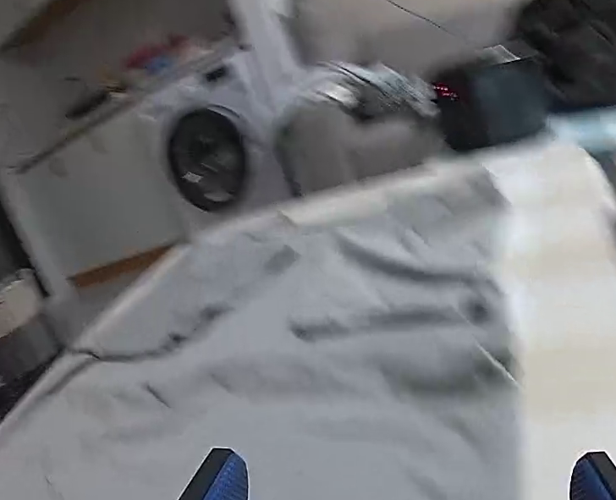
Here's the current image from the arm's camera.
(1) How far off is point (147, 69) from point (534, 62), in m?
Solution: The distance is about 2.236 m.
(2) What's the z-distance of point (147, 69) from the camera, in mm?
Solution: The depth is 2725 mm.
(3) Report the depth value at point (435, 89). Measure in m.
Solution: It's 1.232 m away.
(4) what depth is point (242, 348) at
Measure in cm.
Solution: Somewhere near 48.3 cm.
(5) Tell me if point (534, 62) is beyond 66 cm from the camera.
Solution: yes
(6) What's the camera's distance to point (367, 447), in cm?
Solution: Looks like 30.1 cm.
